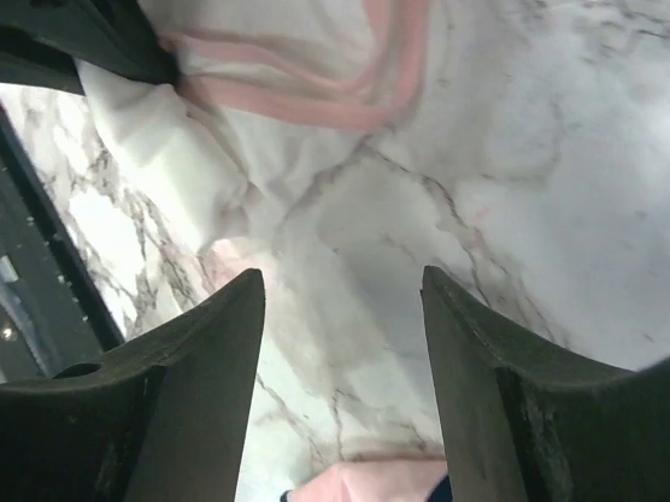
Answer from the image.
Input: sideways offset the pink garment at (399,480) vs gripper
Roughly is fine. Tell me briefly.
Output: Probably 21 millimeters to the right.
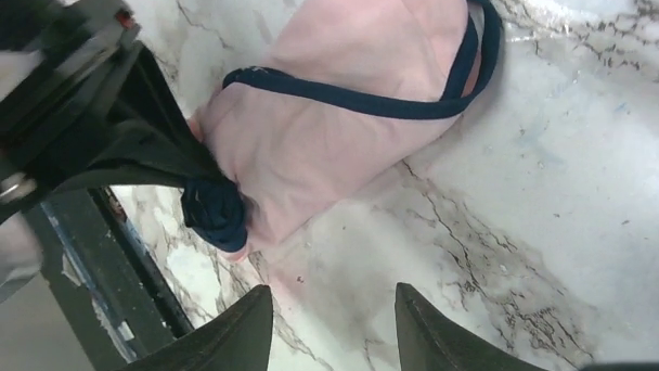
Input: sideways offset the pink cloth at (382,35) vs gripper
Roughly is fine. Tell me briefly.
Output: Probably 21 millimeters to the right.
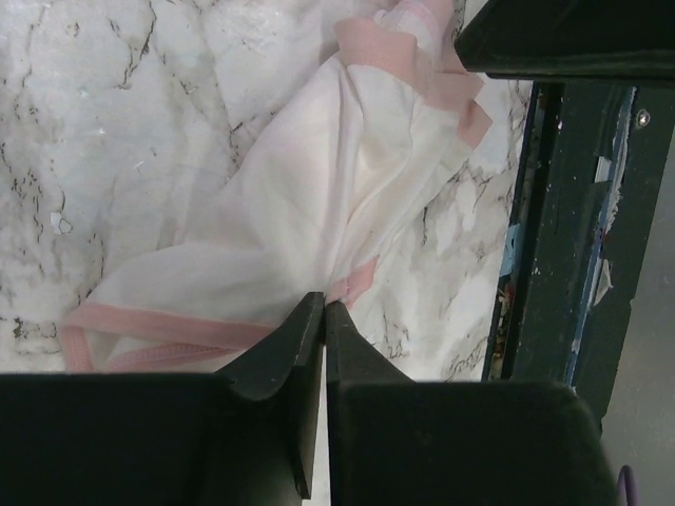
Input: sideways offset the cloth at (348,163) vs gripper
Roughly is fine. Tell me briefly.
Output: Probably 9 millimeters to the right.
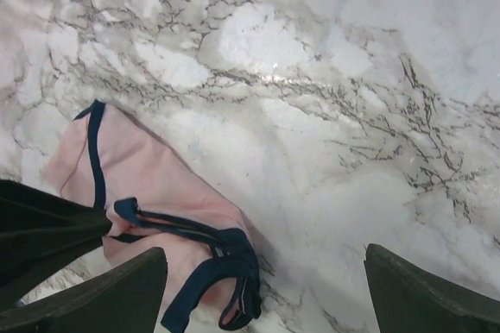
Input: sideways offset the pink cloth at (141,168) vs gripper
Roughly is fine. Tell me briefly.
Output: Probably 99 millimeters to the left.
